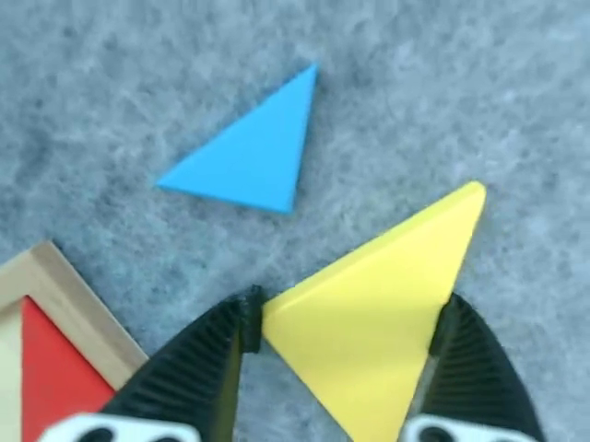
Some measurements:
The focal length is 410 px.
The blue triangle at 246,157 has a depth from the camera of 10 centimeters.
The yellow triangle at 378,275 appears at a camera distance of 11 centimeters.
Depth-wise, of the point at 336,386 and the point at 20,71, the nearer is the point at 20,71.
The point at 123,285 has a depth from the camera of 12 centimeters.
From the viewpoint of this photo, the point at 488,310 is 12 centimeters away.
